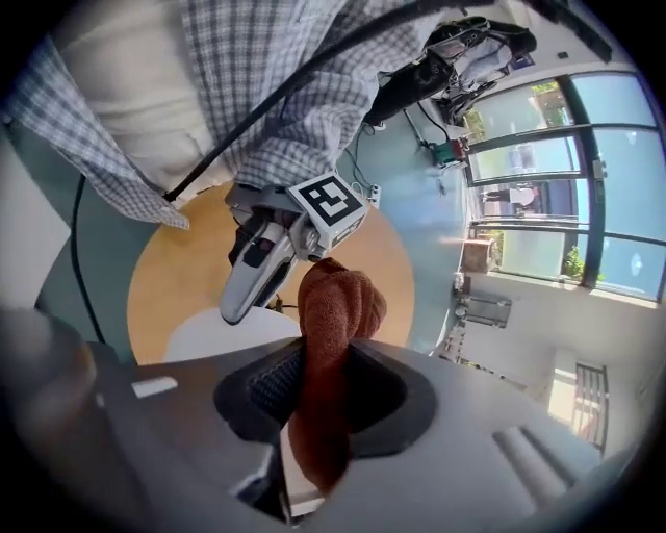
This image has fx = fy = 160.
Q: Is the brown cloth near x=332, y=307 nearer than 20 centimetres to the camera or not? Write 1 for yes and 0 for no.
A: 1
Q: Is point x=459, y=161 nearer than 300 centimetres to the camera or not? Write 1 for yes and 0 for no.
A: 1
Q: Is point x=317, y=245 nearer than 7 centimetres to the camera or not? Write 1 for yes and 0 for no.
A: 0
